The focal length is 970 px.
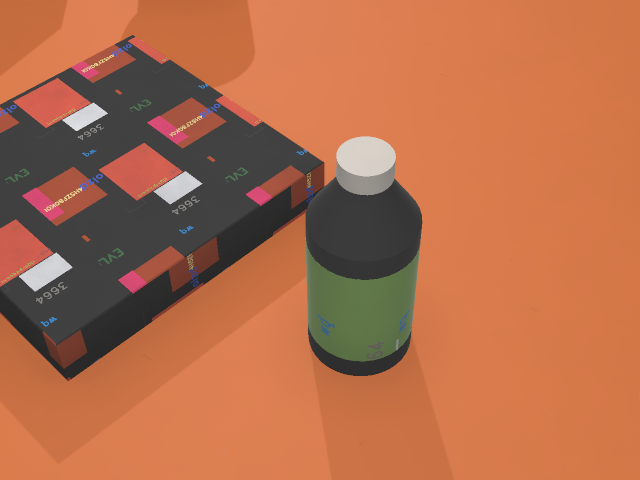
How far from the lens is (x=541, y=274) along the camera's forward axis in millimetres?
630

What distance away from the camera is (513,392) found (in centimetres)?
56.8

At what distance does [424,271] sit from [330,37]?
265 millimetres

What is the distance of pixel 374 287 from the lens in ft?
1.699

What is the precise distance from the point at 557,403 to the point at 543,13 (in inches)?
15.62

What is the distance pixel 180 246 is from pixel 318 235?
124mm

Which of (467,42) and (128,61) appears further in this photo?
(467,42)

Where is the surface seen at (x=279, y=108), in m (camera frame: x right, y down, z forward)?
(-0.031, -0.101, 0.747)

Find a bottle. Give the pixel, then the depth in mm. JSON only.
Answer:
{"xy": [362, 262], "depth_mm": 503}

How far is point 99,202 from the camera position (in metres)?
0.627

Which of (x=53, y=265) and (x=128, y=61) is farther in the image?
(x=128, y=61)

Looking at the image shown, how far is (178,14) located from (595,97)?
1.159 ft

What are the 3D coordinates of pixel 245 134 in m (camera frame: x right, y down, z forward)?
(-0.051, -0.073, 0.671)

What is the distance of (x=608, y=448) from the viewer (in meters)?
0.542

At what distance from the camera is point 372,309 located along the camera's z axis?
0.531m

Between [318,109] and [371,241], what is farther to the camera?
[318,109]

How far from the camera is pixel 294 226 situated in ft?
2.168

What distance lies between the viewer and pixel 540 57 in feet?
2.587
